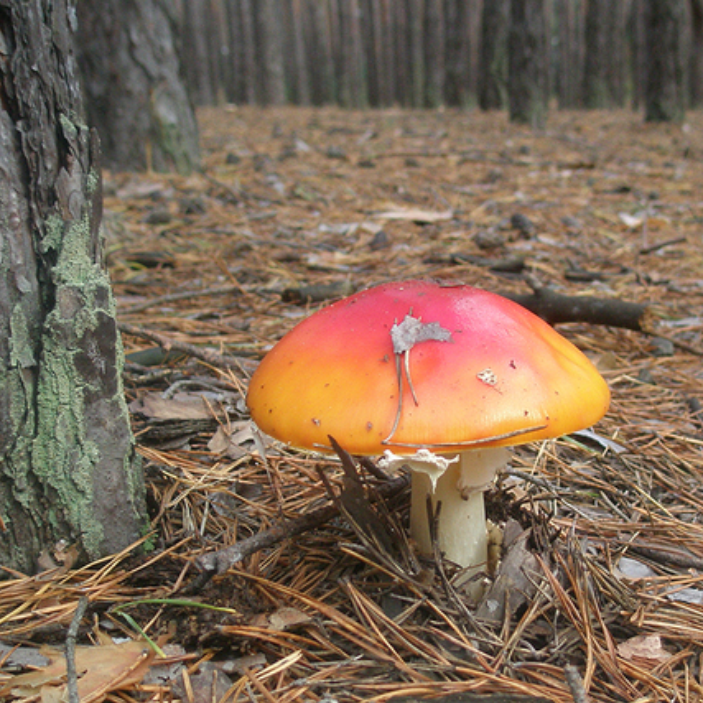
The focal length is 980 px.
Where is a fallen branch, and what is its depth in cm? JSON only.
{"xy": [586, 308], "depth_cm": 63.2}
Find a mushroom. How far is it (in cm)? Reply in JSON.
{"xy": [427, 395], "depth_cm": 31.7}
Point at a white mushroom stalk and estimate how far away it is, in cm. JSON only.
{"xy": [451, 501], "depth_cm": 38.0}
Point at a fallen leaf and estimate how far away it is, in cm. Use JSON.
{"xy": [55, 692], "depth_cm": 32.4}
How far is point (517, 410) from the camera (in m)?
0.32
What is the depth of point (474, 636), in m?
0.36
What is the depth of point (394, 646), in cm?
36.4
